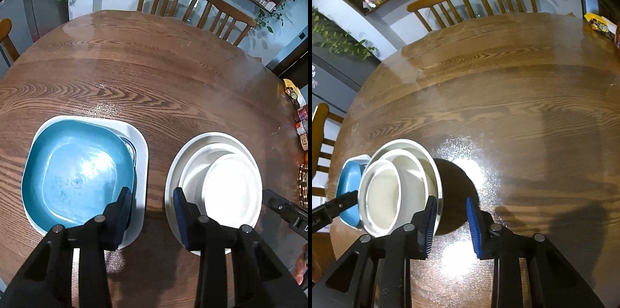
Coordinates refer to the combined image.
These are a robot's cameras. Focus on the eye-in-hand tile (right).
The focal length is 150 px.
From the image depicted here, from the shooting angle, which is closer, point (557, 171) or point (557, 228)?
point (557, 228)

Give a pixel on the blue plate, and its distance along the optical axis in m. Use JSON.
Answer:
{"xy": [349, 180], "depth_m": 0.251}

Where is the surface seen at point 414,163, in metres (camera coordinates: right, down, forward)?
(-0.052, 0.009, 0.140)

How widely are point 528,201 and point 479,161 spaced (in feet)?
0.248

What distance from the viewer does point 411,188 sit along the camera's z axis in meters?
0.127

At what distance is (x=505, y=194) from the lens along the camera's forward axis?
157 mm

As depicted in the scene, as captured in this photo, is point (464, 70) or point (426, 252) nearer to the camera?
point (426, 252)

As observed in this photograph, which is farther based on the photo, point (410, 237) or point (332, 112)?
point (332, 112)

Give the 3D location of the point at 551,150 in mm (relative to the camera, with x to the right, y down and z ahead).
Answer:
(102, -5, 154)

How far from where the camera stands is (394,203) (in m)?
0.149

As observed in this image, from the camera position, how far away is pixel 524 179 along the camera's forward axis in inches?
6.12

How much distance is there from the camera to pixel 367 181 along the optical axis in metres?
0.149

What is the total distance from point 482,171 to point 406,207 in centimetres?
9.7

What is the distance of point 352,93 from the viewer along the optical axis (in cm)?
85.1

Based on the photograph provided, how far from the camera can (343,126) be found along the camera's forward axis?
0.398m

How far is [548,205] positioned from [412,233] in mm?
140

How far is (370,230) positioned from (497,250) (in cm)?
14.4

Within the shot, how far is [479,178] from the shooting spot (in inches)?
6.81
